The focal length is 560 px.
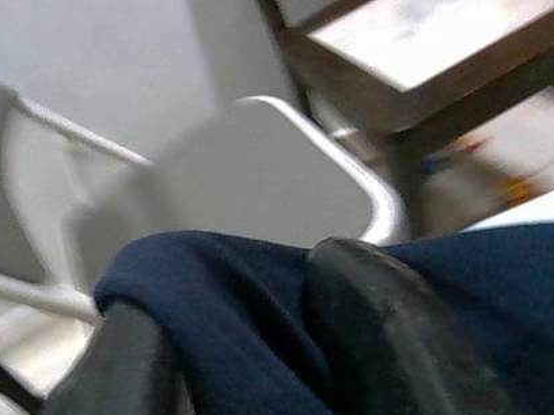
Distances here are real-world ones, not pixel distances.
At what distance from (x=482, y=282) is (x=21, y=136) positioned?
72.4 centimetres

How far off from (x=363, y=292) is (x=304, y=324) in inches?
0.88

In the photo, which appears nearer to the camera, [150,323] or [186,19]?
[150,323]

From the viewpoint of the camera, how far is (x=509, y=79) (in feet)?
2.326

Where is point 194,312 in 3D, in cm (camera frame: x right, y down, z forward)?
(-1.1, 1.4, 7.4)

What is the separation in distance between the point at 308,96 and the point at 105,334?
3.291ft

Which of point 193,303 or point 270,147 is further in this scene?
point 270,147

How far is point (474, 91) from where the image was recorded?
0.699m

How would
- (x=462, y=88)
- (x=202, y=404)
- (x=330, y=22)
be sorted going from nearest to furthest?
1. (x=202, y=404)
2. (x=462, y=88)
3. (x=330, y=22)

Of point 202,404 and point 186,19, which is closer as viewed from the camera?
point 202,404

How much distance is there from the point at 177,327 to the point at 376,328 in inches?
1.01

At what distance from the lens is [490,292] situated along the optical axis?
3.69 inches

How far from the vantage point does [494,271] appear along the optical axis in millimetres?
95

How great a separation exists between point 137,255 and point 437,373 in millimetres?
47

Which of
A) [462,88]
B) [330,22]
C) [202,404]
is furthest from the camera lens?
[330,22]

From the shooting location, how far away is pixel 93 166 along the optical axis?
88.6 cm

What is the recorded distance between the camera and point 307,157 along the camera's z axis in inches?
28.43

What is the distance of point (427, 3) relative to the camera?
2.910 ft

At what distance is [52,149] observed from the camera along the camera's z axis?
0.778 m

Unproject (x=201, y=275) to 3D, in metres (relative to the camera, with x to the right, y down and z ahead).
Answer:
(-0.011, 0.011, 0.084)

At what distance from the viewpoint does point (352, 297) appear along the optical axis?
80 mm

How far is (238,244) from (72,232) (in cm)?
72.3

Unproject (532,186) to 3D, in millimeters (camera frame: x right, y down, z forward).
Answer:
(488, -38, 1110)
